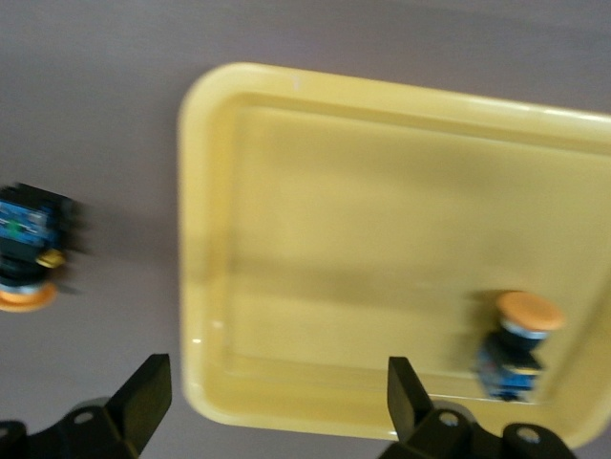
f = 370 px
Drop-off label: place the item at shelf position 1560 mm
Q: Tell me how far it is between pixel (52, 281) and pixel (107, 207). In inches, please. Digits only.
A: 3.0
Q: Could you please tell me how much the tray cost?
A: I can't tell from the photo
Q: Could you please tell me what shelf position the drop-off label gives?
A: The label gives a shelf position of 1560 mm.
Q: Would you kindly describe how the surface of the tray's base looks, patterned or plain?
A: The base looks plain and smooth, with no printed pattern.
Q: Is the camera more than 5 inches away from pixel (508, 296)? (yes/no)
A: Yes.
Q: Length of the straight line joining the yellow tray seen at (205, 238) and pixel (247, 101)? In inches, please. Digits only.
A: 3.4
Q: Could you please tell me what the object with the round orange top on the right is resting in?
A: In the yellow tray
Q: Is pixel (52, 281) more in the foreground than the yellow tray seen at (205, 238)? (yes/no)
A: No.
